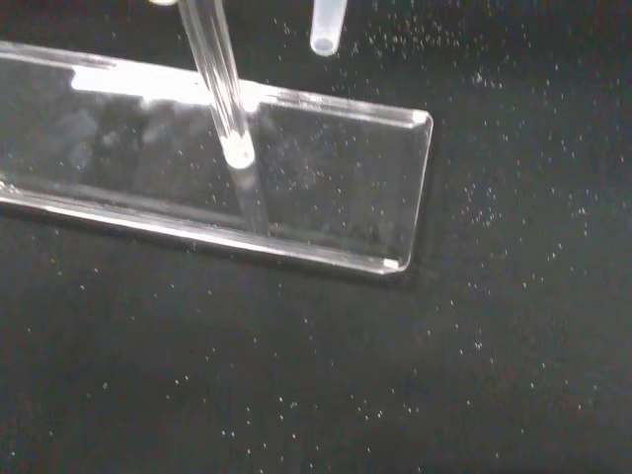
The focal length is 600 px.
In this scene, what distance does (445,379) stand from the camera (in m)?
0.283

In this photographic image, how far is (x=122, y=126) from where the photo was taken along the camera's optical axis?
13.28 inches

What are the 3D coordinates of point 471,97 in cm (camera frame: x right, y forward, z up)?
(8.7, 34.7, 8.1)

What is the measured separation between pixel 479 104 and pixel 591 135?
63 millimetres

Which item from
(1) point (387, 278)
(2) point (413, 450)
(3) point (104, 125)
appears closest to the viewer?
(2) point (413, 450)

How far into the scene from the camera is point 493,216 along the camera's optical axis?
0.316 m

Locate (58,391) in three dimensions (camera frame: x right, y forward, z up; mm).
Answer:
(-121, 283, -71)

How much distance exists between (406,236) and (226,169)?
10.3 centimetres

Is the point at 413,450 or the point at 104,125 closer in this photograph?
the point at 413,450

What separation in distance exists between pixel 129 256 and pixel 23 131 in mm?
100

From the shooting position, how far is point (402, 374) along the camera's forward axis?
0.933 feet

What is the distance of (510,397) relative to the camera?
280mm

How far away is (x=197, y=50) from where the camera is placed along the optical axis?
23.7 centimetres

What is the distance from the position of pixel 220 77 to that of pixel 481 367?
0.581 ft

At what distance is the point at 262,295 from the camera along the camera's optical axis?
300 millimetres

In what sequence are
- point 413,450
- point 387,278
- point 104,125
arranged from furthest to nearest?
point 104,125, point 387,278, point 413,450

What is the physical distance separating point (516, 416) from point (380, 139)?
157 millimetres

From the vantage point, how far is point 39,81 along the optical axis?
35.1cm

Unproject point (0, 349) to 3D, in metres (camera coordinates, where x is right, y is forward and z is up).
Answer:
(-0.152, 0.291, -0.053)

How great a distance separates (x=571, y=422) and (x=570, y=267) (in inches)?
2.99

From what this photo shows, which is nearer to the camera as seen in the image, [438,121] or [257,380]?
[257,380]

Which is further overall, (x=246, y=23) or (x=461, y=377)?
(x=246, y=23)

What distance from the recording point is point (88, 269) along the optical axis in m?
0.307
